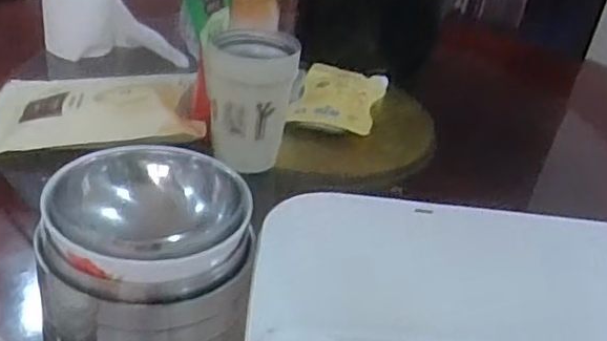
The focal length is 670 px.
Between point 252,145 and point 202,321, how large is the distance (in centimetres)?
30.2

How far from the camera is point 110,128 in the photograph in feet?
2.313

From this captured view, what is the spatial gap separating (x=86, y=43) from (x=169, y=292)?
24.07 inches

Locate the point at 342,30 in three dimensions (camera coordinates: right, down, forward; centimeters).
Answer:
(5.3, -20.1, 100.1)

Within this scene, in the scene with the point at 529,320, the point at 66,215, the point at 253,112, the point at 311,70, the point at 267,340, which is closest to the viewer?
the point at 66,215

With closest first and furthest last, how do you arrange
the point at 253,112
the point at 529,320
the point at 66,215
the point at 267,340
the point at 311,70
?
the point at 66,215
the point at 267,340
the point at 529,320
the point at 253,112
the point at 311,70

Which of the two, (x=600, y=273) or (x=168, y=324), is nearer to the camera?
(x=168, y=324)

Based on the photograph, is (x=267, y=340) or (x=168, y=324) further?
(x=267, y=340)

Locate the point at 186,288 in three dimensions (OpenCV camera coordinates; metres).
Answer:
(-0.072, 0.072, 0.403)

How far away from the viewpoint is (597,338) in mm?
561

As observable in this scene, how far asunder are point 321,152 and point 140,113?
0.212 meters

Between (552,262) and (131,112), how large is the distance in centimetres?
43.9

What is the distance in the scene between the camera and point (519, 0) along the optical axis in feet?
4.798

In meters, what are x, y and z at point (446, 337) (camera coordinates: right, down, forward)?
(0.121, 0.144, 0.587)

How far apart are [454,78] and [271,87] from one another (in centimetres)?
94.1

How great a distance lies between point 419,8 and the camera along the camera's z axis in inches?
38.04

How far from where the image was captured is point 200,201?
1.386ft

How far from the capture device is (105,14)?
91.1 cm

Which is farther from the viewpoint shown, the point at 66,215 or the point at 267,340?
the point at 267,340

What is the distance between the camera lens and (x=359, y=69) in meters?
0.998

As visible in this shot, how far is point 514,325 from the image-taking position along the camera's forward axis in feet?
1.865

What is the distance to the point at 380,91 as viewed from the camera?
0.919 meters
